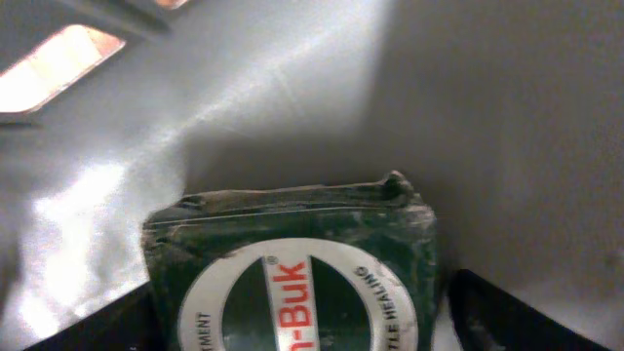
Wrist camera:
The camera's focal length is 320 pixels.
In the wrist camera frame, the gripper points at the green packet by going up.
For the fingers to line up with the green packet, the hand should shift 0.2 in to the left.
In camera coordinates, the green packet has a depth of 2.9 in.
